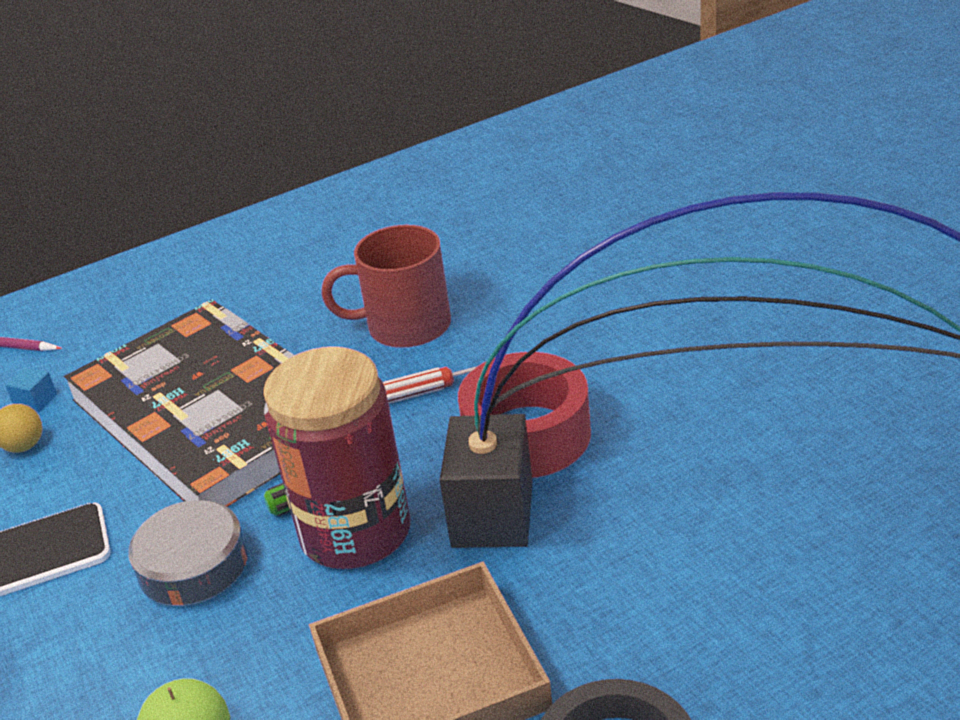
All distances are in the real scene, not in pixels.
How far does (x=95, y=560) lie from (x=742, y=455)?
0.52 m

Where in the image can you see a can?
(188,552)

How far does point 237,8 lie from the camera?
3.96 metres

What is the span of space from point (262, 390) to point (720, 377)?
1.308ft

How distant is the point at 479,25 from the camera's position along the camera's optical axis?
11.924 feet

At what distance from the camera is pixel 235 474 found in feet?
3.33

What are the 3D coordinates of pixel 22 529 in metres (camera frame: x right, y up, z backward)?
(-0.370, -0.137, -1.014)

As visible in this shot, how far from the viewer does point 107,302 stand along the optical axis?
1293 millimetres

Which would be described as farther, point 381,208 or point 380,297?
point 381,208

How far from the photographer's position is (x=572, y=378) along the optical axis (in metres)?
1.03

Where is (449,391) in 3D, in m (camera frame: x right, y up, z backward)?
(-0.027, -0.028, -1.112)

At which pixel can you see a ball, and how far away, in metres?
(19, 428), 1.082 metres

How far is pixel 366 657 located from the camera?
87.6 centimetres

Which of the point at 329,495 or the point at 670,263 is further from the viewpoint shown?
the point at 329,495

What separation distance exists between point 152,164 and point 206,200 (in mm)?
278

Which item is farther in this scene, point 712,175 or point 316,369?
point 712,175

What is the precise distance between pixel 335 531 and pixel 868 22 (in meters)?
1.11

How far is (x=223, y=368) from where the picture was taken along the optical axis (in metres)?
1.13

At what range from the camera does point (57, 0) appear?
420.3 centimetres
